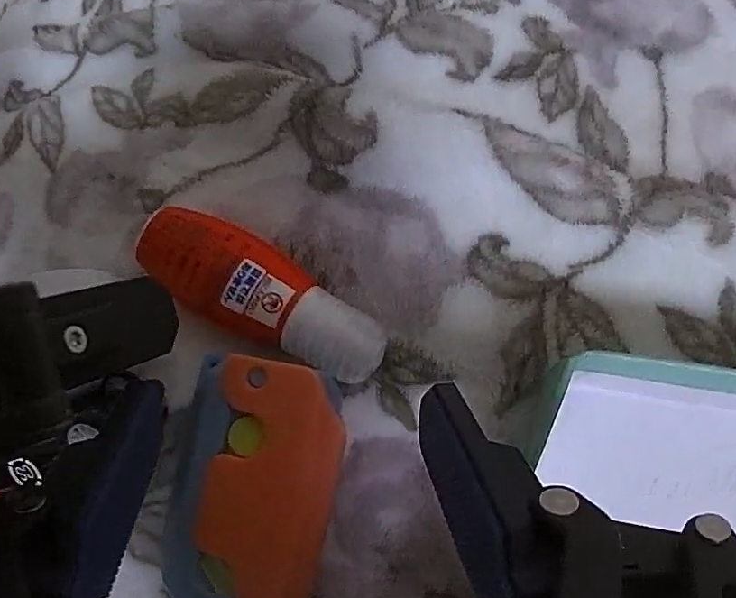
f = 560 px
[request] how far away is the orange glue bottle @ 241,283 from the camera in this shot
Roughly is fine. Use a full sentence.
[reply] The camera sees the orange glue bottle @ 241,283 at a depth of 14 cm.
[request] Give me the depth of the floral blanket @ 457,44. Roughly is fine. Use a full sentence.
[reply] Measured from the camera, the floral blanket @ 457,44 is 18 cm away.
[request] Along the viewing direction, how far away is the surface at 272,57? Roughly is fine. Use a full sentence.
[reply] Along the camera's viewing axis, the surface at 272,57 is 19 cm out.
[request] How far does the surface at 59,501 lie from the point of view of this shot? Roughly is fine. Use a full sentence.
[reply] The surface at 59,501 lies at roughly 7 cm from the camera.
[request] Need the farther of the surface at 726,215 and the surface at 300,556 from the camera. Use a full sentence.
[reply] Depth comparison of the surface at 726,215 and the surface at 300,556: the farther is the surface at 726,215.
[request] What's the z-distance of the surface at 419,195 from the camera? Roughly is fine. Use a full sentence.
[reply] The surface at 419,195 has a depth from the camera of 16 cm.
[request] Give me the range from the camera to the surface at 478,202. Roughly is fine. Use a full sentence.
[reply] The camera's distance to the surface at 478,202 comes out to 16 cm.
